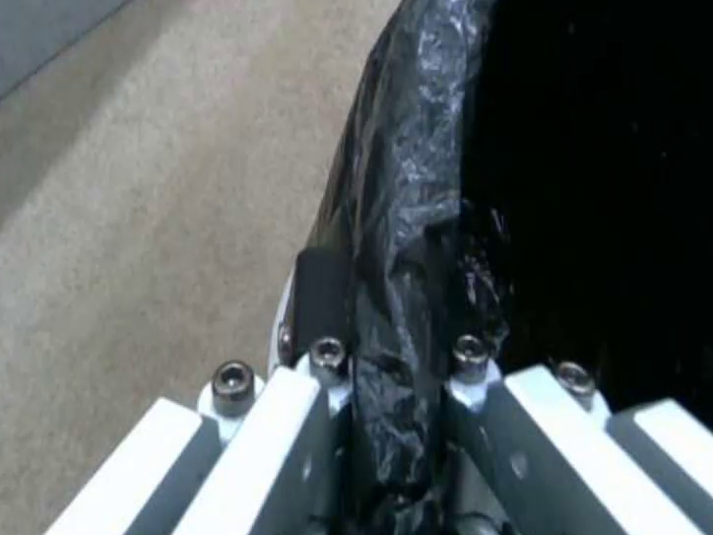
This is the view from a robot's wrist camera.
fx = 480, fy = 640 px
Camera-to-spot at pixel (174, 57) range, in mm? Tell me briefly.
Close to 538 mm.
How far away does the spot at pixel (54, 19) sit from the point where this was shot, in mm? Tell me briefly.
483 mm or so.
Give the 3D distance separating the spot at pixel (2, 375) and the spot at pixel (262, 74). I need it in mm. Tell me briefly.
Looks like 347 mm.
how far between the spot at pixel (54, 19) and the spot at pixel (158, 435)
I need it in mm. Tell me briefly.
That's roughly 546 mm.
